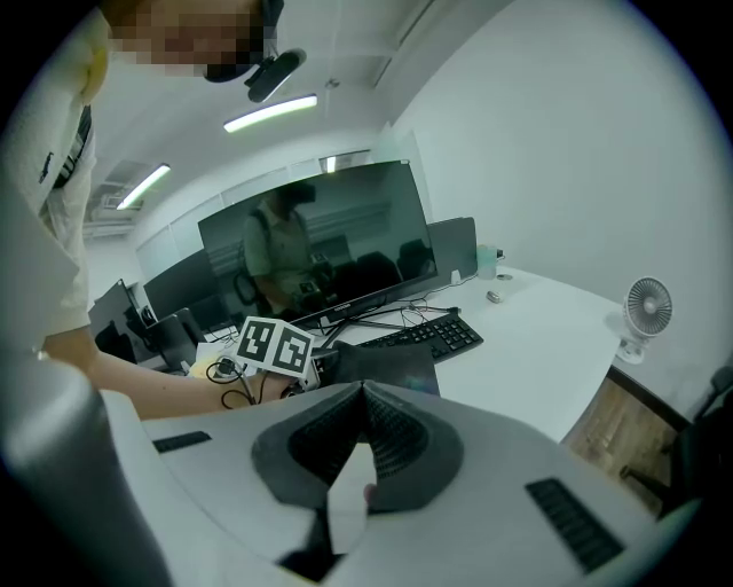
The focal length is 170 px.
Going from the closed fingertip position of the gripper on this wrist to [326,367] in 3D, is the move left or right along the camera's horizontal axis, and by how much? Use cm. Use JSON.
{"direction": "left", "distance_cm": 6.6}

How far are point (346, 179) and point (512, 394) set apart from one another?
58.6cm

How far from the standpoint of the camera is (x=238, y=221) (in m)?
0.358

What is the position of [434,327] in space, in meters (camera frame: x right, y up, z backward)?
(0.171, -0.077, -0.409)

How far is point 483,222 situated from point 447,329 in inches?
56.48

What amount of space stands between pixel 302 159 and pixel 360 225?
2754 mm

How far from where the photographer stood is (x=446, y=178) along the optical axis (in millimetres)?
1520

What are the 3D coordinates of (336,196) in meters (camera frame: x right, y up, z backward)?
(-0.076, 0.254, -0.402)

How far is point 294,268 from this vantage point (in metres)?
0.415

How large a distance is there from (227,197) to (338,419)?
3.370 metres

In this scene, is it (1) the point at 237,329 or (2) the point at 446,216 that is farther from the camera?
(2) the point at 446,216

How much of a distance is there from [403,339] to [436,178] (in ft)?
6.648

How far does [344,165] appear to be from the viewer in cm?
243.6

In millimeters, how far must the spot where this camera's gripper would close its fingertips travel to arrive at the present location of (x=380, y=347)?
299

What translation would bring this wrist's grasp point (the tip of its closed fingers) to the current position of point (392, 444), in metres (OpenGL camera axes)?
(0.021, -0.023, 0.034)

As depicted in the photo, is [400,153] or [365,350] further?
[400,153]

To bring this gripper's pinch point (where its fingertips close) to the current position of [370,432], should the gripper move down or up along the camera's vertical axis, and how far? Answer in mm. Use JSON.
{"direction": "down", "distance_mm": 32}

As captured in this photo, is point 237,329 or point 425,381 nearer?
point 425,381

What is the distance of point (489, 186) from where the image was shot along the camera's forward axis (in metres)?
1.087

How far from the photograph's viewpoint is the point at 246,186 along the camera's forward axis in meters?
2.102

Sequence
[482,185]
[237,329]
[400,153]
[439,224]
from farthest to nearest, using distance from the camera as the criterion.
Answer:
[400,153] → [482,185] → [439,224] → [237,329]

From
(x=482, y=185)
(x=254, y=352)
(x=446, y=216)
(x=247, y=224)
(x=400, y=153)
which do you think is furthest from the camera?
(x=400, y=153)

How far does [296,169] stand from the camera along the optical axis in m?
2.201

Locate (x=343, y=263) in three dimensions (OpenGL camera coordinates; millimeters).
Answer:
(-59, 86, -440)

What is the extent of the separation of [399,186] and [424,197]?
1.924m

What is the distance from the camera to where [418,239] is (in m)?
0.472

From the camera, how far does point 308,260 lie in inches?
16.49
